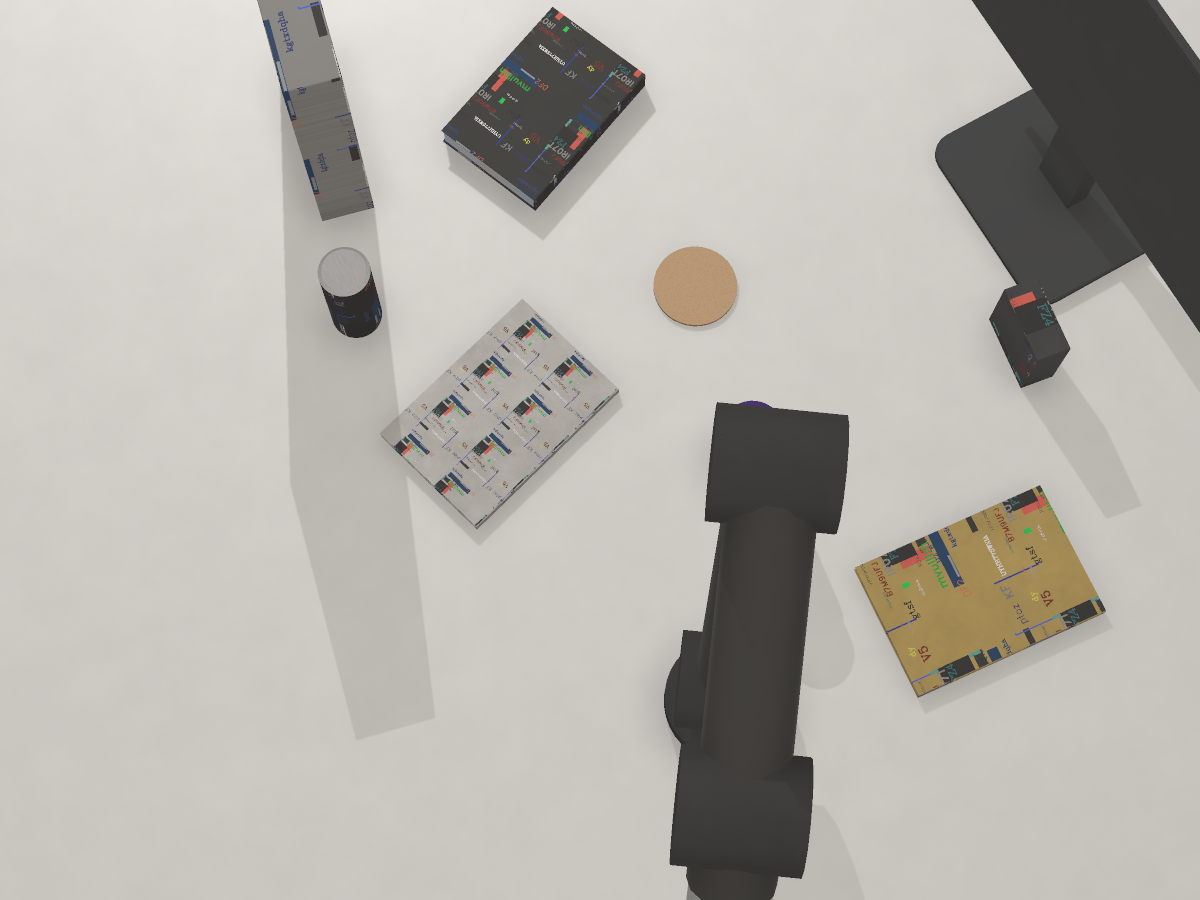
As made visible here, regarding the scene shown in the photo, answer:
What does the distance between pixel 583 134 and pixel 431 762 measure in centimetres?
68.8

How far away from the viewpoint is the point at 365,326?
2258 millimetres

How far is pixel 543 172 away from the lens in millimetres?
2313

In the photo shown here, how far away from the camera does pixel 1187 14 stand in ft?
7.869

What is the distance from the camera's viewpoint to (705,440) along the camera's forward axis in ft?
7.408

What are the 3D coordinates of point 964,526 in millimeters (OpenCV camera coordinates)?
(374, 79, 2223)

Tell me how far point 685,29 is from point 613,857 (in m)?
0.907

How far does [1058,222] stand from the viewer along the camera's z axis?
2317 mm

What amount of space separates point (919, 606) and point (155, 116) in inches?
38.44

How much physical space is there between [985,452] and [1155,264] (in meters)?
0.259

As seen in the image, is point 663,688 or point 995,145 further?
point 995,145

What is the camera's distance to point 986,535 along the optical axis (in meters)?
2.220

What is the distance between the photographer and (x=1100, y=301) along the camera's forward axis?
90.66 inches

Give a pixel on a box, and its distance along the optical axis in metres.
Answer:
(317,104), 2.066 metres

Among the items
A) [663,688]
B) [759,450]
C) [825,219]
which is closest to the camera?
[759,450]

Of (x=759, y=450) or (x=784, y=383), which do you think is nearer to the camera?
(x=759, y=450)

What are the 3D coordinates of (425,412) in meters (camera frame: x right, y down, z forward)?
(-0.182, -0.039, 2.253)

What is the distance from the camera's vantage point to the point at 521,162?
91.17 inches
